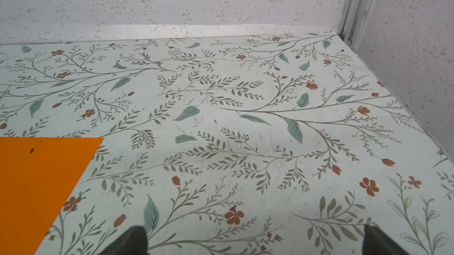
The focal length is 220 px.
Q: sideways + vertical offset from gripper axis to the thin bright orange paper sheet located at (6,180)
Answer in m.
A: It's 0.225 m left and 0.057 m down in the gripper's frame.
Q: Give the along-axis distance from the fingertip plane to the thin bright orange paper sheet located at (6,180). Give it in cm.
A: 9.7 cm in the pointing direction.
